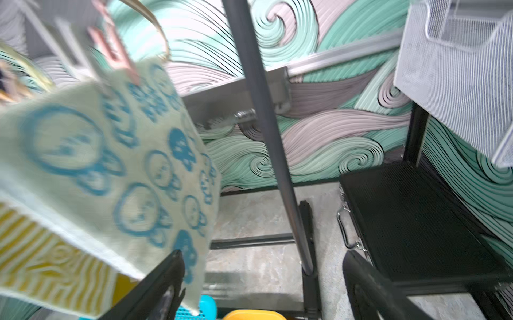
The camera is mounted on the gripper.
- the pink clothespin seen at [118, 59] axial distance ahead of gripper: 17 cm.
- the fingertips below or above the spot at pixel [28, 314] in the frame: Above.
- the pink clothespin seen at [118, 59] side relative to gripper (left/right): Left.
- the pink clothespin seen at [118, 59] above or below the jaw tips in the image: Above.
